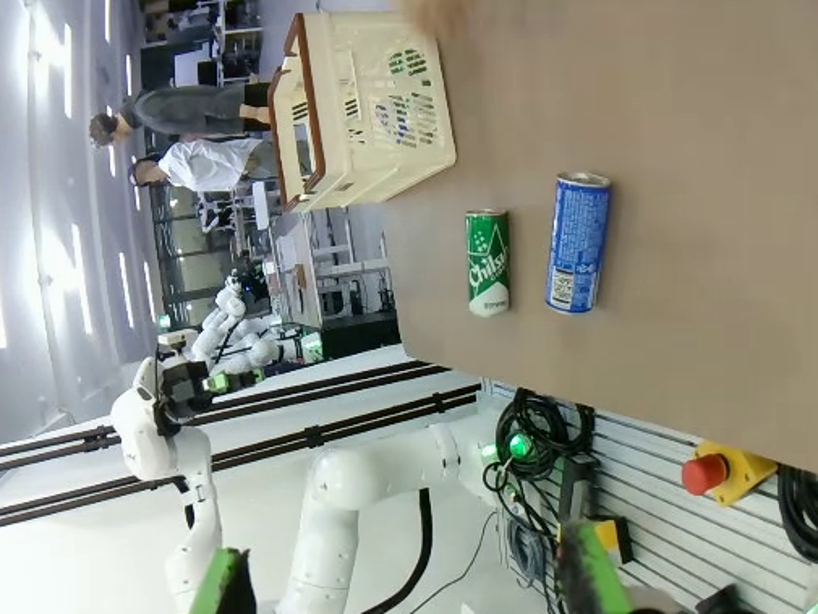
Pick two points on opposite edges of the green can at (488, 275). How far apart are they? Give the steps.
True span ~ 13.5 cm
Edge pixels: (486, 209), (490, 314)
Span in the image = sqrt((490 - 486)**2 + (314 - 209)**2) = 105 px
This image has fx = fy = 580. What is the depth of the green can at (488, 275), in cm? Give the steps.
Distance from the camera = focal length * true span / span in the image = 580 * 13.5 / 105 = 74.6 cm
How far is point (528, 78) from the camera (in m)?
0.59
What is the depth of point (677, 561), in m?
0.72
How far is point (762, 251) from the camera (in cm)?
37.1
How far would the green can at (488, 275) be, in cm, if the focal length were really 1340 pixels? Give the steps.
Distance from the camera = focal length * true span / span in the image = 1340 * 13.5 / 105 = 172.3 cm
